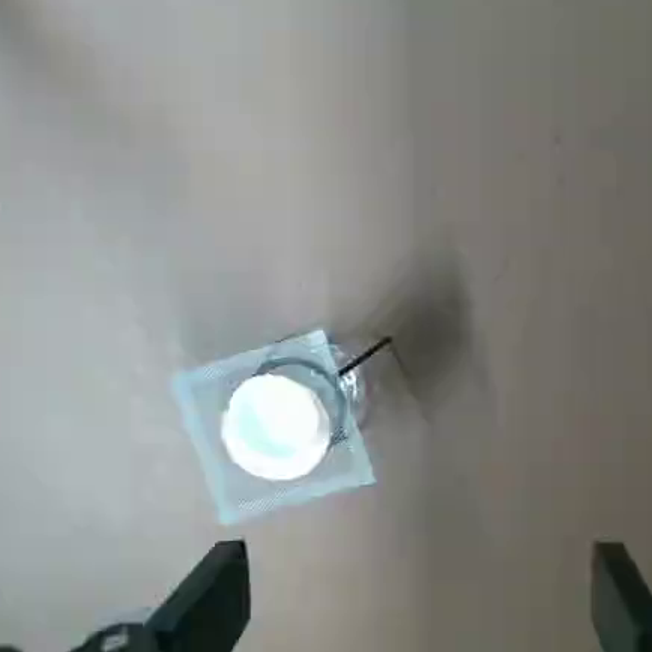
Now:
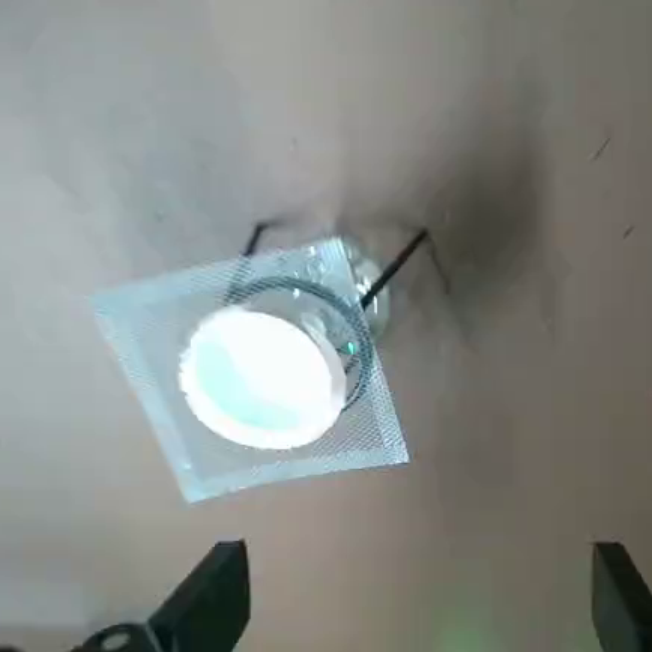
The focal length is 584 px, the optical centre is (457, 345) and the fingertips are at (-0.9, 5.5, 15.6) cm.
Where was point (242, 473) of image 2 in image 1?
[262, 500]
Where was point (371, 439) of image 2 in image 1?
[350, 466]
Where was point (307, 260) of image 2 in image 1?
[303, 345]
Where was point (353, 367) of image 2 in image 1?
[335, 415]
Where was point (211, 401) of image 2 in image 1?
[241, 445]
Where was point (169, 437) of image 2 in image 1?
[213, 476]
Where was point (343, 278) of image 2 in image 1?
[325, 354]
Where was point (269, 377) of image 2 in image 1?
[280, 422]
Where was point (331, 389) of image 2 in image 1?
[319, 430]
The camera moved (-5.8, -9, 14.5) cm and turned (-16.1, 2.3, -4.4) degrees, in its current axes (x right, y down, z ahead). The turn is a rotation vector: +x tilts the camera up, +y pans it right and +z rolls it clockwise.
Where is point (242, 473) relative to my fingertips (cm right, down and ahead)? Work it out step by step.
Match in image 1: (262, 500)
Lens distortion: small
With the camera's turn undone = (262, 500) rotated by (16.1, -2.3, 4.4) degrees = (237, 318)
Parallax in y = 318 - 473 = -155 px
Pixels from centre = 318 - 345 = -27 px
Depth = (focal length * move down - pixels from centre * move ahead) / parallax = (584 * (-9) - (-27) * 14.5) / (-155) = (-5256 - (-391.5)) / (-155) = -4864.5 / (-155) = 31.4 cm
Right of the camera = (x - centre x) * depth / focal length = (242 - 457) * 31.4 / 584 = -11.6 cm
Down from the camera = (y - centre y) * depth / focal length = (473 - 345) * 31.4 / 584 = 6.9 cm
From the fingertips = (right, down, depth) - fingertips = (-11.6, 6.9, 31.4) - (-0.9, 5.5, 15.6) = (-10.7, 1.4, 15.8) cm
Would closing now pinch that exact spot? no
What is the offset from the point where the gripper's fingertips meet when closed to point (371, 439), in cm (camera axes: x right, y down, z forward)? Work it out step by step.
Match in image 1: (350, 466)
Lens distortion: small
With the camera's turn undone = (350, 466) rotated by (16.1, -2.3, 4.4) degrees = (325, 291)
Parallax in y = 291 - 439 = -148 px
Pixels from centre = 291 - 345 = -54 px
Depth = (focal length * move down - pixels from centre * move ahead) / parallax = (584 * (-9) - (-54) * 14.5) / (-148) = (-5256 - (-783)) / (-148) = -4473 / (-148) = 30.2 cm
Right of the camera = (x - centre x) * depth / focal length = (371 - 457) * 30.2 / 584 = -4.4 cm
Down from the camera = (y - centre y) * depth / focal length = (439 - 345) * 30.2 / 584 = 4.9 cm
From the fingertips = (right, down, depth) - fingertips = (-4.4, 4.9, 30.2) - (-0.9, 5.5, 15.6) = (-3.5, -0.6, 14.6) cm
Would closing now pinch that exact spot? no
